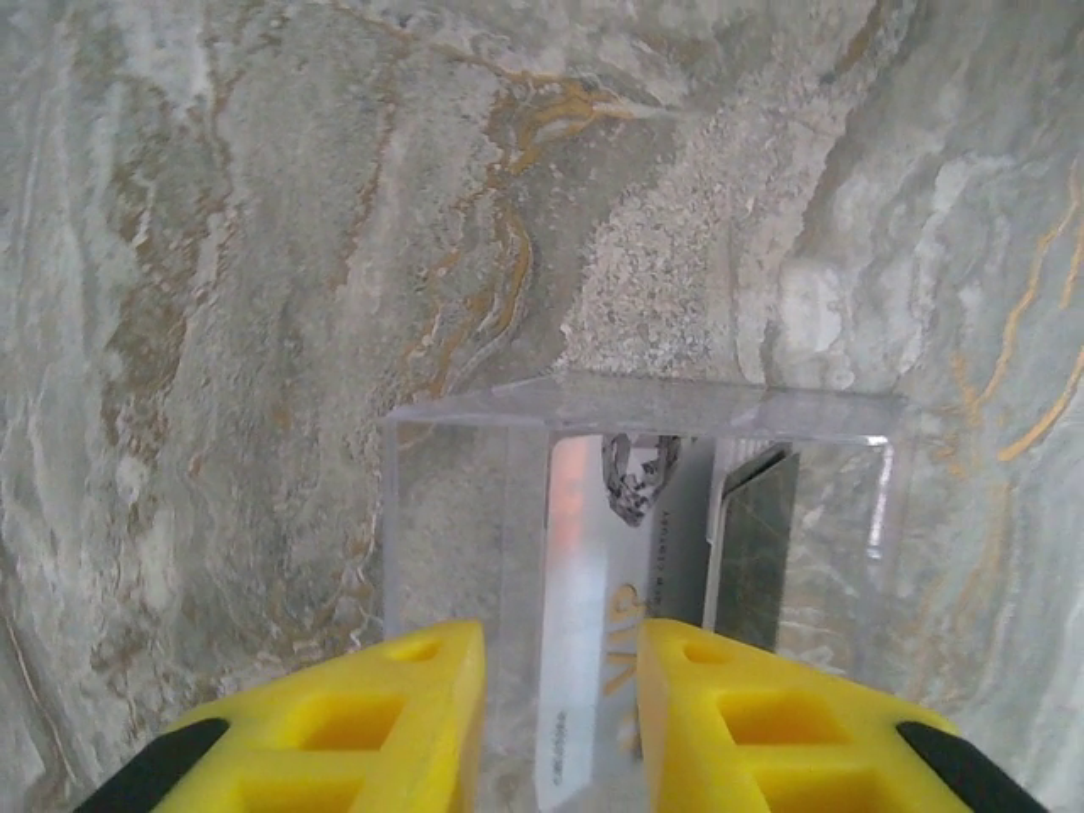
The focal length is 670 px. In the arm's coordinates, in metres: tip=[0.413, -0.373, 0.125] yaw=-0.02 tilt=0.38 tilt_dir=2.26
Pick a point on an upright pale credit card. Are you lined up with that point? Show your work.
Upright pale credit card: at (593, 593)
Going straight down, the gripper lands at: (625, 525)
Error right in the picture ≈ -0.006 m
Error up in the picture ≈ -0.014 m
Picture right, in the arm's axes = (cos(yaw), sin(yaw)) = (cos(-0.02), sin(-0.02)) = (1.000, -0.020)
Picture up, in the arm's axes = (-sin(yaw), cos(yaw)) = (0.020, 1.000)
Move = error right × picture right + error up × picture up = -0.006 × (1.000, -0.020) + (-0.014) × (0.020, 1.000) = (-0.006, -0.014) m
New position = tip + move = (0.413, -0.373) + (-0.006, -0.014) = (0.407, -0.387) m
Length of the move = √((-0.006)² + (-0.014)²) = 0.015 m
Lined up (within 0.02 m)? 0.015 < 0.02, so yes
